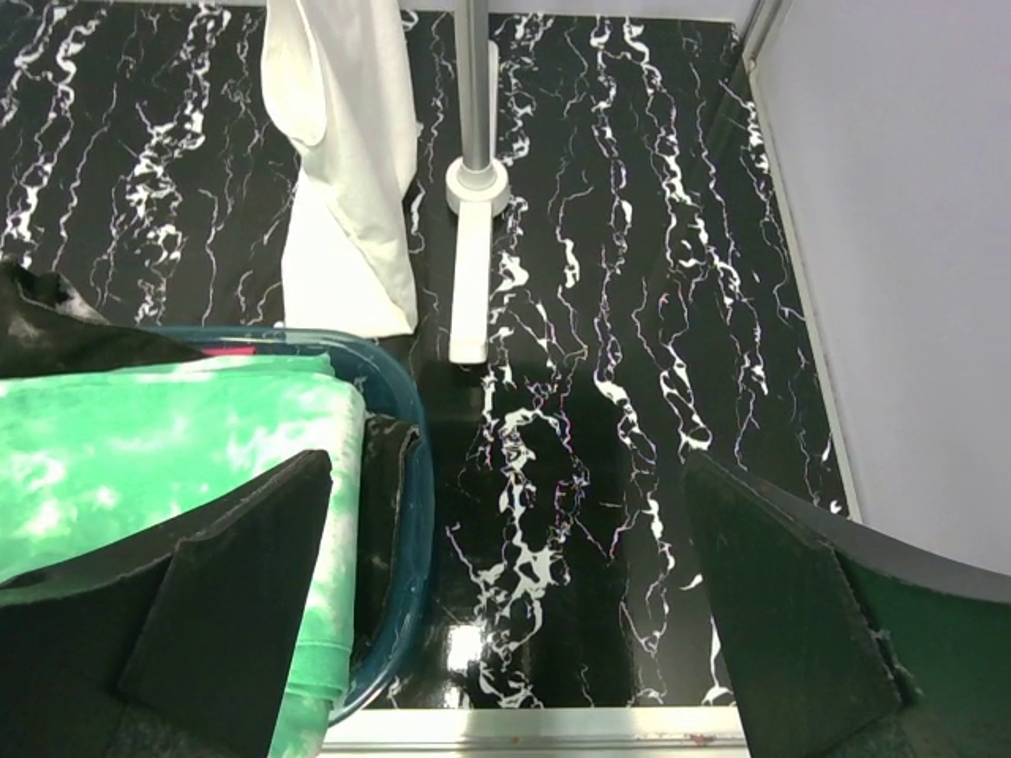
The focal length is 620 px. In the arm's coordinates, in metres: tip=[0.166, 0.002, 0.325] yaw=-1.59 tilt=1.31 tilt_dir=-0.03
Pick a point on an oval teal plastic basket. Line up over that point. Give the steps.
Oval teal plastic basket: pixel (359, 362)
Where the gripper would land: (500, 606)
Gap right in the picture: about -0.098 m
Gap up in the picture: about 0.150 m
Picture right, in the arm's axes = (cos(yaw), sin(yaw)) = (cos(-1.59), sin(-1.59)) = (-0.019, -1.000)
Picture up, in the arm's axes = (-sin(yaw), cos(yaw)) = (1.000, -0.019)
Move = gap right * picture right + gap up * picture up = -0.098 * (-0.019, -1.000) + 0.150 * (1.000, -0.019) = (0.152, 0.095) m
Target = tip + move = (0.166, 0.002) + (0.152, 0.095) = (0.318, 0.097) m
Distance to move = sqrt(0.152^2 + 0.095^2) = 0.179 m
Lined up before moving (within 0.02 m)? 0.179 >= 0.02, so no
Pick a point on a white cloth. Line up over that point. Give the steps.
White cloth: pixel (338, 95)
Where the gripper would land: (500, 606)
Gap right in the picture: about -0.092 m
Gap up in the picture: about 0.248 m
Picture right, in the arm's axes = (cos(yaw), sin(yaw)) = (cos(-1.59), sin(-1.59)) = (-0.019, -1.000)
Picture up, in the arm's axes = (-sin(yaw), cos(yaw)) = (1.000, -0.019)
Move = gap right * picture right + gap up * picture up = -0.092 * (-0.019, -1.000) + 0.248 * (1.000, -0.019) = (0.250, 0.087) m
Target = tip + move = (0.166, 0.002) + (0.250, 0.087) = (0.416, 0.089) m
Distance to move = sqrt(0.250^2 + 0.087^2) = 0.265 m
Lined up before moving (within 0.02 m)? 0.265 >= 0.02, so no
